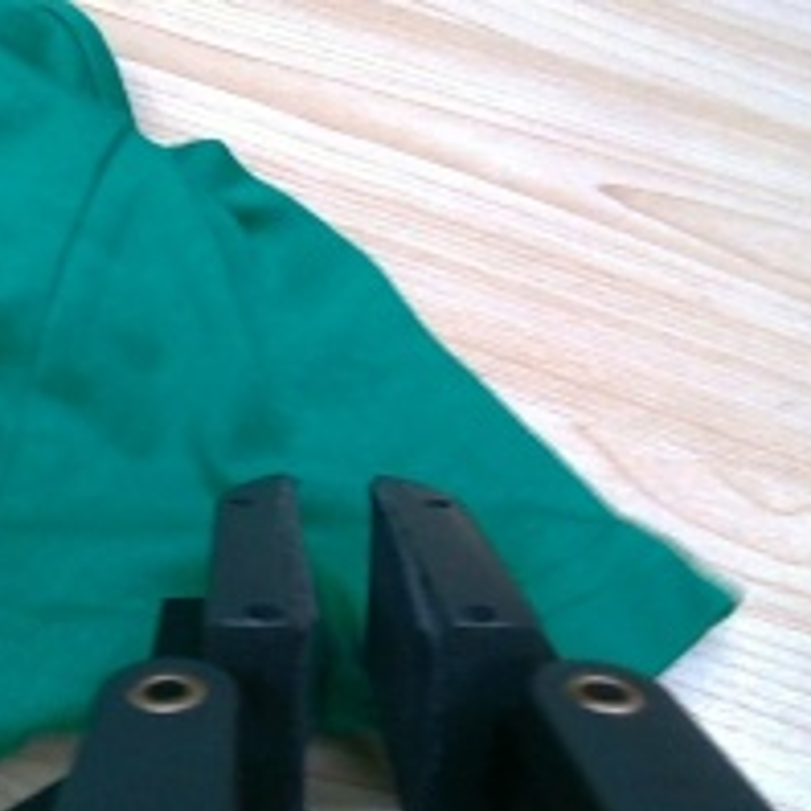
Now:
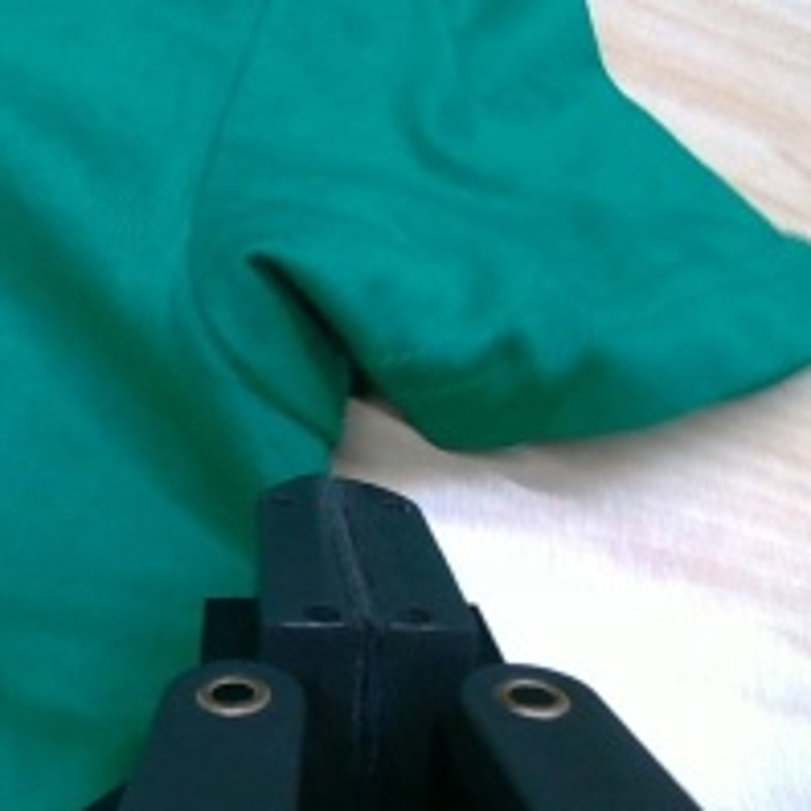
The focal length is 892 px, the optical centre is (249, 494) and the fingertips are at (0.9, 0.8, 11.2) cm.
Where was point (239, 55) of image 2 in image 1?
[15, 415]
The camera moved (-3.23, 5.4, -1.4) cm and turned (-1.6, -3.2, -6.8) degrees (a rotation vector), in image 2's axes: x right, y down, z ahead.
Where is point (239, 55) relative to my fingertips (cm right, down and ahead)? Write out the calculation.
In image 1: (15, 415)
Lens distortion: small
Without the rotation = (15, 415) rotated by (1.6, 3.2, 6.8) degrees = (79, 367)
Disparity in y = 367 - 55 = 312 px
Pixels from centre = 367 - 494 = -127 px
Depth = (focal length · move down - pixels from centre · move ahead) / disparity = (892 · 5.4 - (-127) · (-1.4)) / 312 = (4816.8 - 177.8) / 312 = 4639 / 312 = 14.9 cm
Right of the camera = (x - centre x) · depth / focal length = (239 - 249) · 14.9 / 892 = -0.2 cm
Down from the camera = (y - centre y) · depth / focal length = (55 - 494) · 14.9 / 892 = -7.3 cm
Offset = (right, down, depth) - fingertips = (-0.2, -7.3, 14.9) - (0.9, 0.8, 11.2) = (-1.1, -8.1, 3.7) cm
Is that point where the fingertips would close? no
